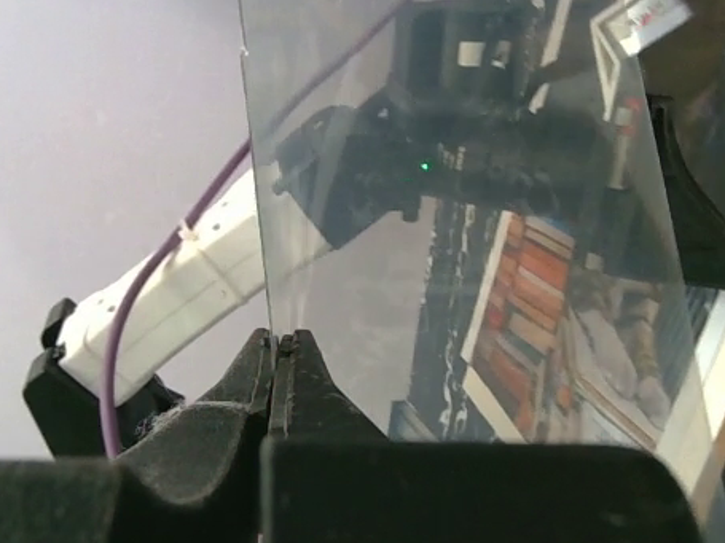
Query: Determine the additional camera distance of the spot at column 39, row 445 over the spot at column 204, row 449. Use centimeters. Leave out the unit.
Result: 73.1
Query: Determine the additional camera distance of the spot at column 105, row 93 over the spot at column 137, row 317. Use centimeters. Leave out the unit.
Result: 34.8
Query: Determine the additional camera distance of the spot at column 217, row 351 over the spot at column 341, row 437. Use centimeters. Leave out the unit.
Result: 76.5
Query: I want to know how far the spot at column 142, row 163 is from the camera. Use centimeters. Leave out the unit.
Result: 78.8
